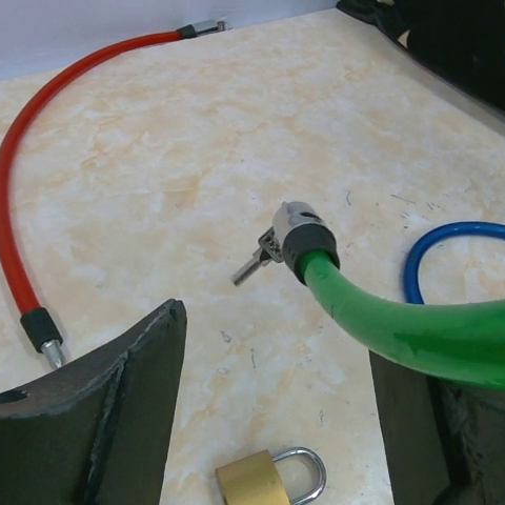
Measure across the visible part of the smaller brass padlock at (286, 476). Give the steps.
True size ≈ 6.2 cm
Edges: (216, 476), (325, 476)
Size in the image = 325 - 216 = 109 px
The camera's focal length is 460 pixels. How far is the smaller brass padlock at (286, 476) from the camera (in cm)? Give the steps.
Depth = focal length * true size / size in the image = 460 * 6.2 / 109 = 26.2 cm
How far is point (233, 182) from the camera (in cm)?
41.8
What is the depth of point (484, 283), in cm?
37.7
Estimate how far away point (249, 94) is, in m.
0.53
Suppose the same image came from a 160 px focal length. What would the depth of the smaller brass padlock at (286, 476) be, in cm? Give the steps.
Depth = focal length * true size / size in the image = 160 * 6.2 / 109 = 9.1 cm
